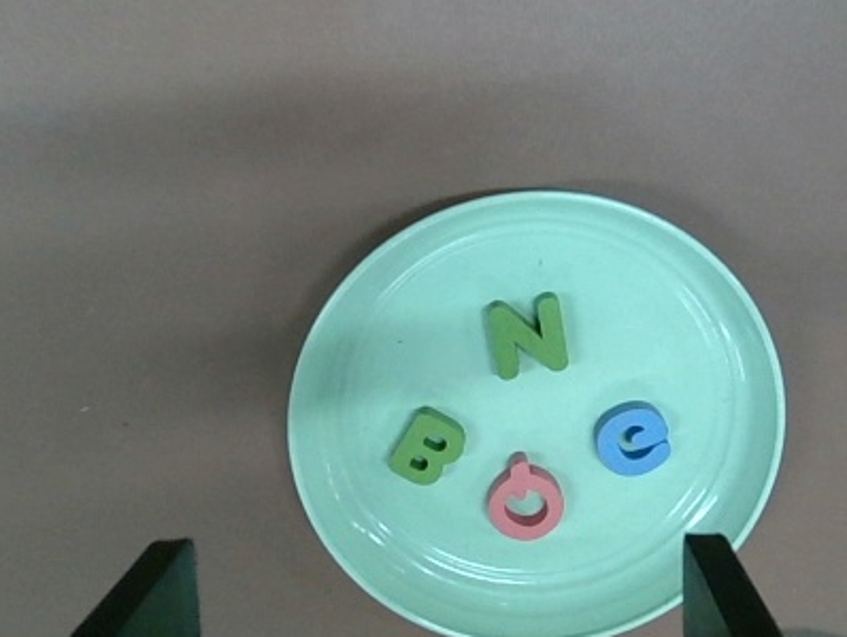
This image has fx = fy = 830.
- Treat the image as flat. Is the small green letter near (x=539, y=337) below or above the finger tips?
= above
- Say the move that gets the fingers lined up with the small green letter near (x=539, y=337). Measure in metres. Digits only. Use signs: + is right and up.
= [+0.031, +0.005]
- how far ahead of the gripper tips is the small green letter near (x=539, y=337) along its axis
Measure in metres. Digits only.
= 0.172
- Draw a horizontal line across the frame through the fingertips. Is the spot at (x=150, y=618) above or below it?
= below
